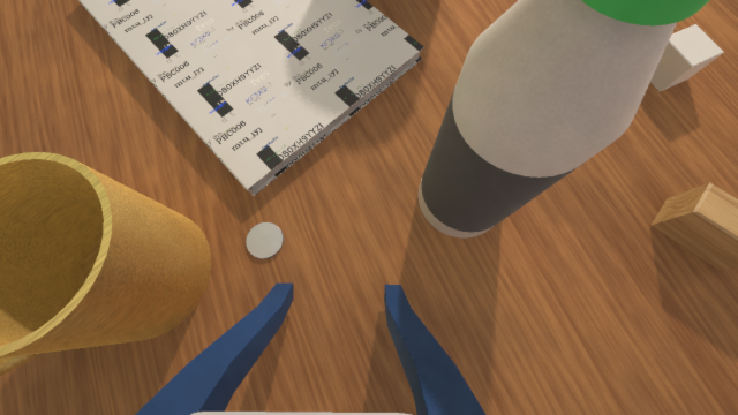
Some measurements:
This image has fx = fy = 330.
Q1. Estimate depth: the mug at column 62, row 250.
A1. Roughly 171mm.

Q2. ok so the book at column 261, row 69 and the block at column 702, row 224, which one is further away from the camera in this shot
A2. The book.

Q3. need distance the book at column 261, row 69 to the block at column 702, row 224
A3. Roughly 266mm.

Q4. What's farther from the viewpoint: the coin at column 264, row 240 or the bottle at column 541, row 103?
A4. The coin.

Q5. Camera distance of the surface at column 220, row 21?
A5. Roughly 229mm.

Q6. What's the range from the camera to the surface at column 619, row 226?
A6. Roughly 193mm.

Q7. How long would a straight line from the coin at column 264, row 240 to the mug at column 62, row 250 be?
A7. Roughly 102mm.

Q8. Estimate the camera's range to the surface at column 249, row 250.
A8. Roughly 188mm.

